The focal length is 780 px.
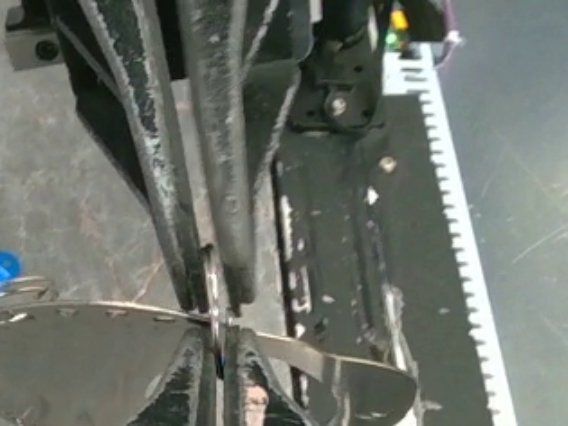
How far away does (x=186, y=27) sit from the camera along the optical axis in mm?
138

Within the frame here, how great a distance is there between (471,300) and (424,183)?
8.9 centimetres

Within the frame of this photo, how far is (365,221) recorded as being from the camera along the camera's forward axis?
523mm

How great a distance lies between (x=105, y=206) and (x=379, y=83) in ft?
0.710

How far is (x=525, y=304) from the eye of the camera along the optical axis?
0.511m

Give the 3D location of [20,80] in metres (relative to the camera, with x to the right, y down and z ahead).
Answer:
(-0.184, -0.092, 0.536)

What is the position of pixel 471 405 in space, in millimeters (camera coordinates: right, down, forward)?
(111, 115, 469)

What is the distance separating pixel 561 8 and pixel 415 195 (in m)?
0.236

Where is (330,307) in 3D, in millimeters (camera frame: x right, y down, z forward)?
(28, 60, 488)

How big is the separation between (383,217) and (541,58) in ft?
0.672

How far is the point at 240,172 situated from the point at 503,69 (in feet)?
1.687

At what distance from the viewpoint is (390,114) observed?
0.570m

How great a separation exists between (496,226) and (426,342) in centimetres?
10.4

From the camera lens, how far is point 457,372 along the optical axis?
47.9cm

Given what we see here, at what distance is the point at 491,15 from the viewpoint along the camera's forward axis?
25.14 inches

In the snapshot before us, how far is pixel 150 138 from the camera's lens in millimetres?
137

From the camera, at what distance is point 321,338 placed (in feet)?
1.567

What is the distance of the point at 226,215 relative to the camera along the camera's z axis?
5.40 inches
